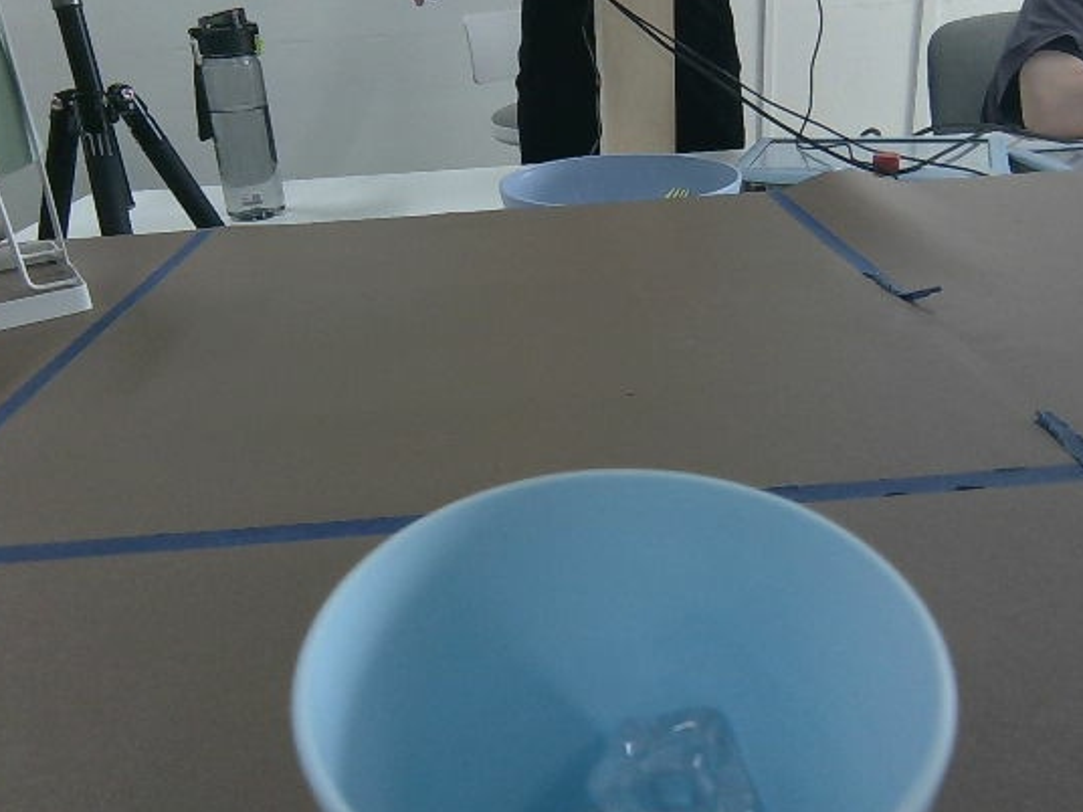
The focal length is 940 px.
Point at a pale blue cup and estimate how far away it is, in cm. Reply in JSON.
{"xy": [558, 606], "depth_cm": 15.6}
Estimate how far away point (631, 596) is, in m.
0.157
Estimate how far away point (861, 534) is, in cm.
28.1
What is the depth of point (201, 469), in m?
0.341
